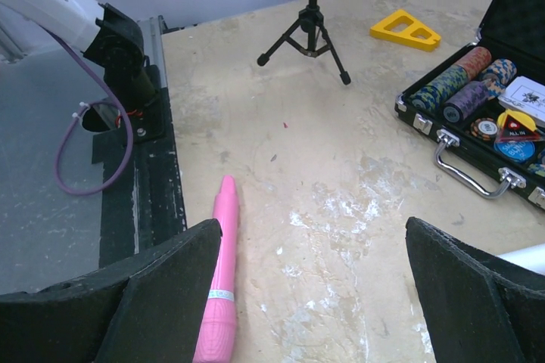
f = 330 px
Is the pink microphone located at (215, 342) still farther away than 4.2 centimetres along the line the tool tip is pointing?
No
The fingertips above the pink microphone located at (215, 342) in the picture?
Yes.
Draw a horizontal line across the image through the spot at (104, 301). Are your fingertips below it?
No.
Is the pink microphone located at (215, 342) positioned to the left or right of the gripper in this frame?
The answer is left.
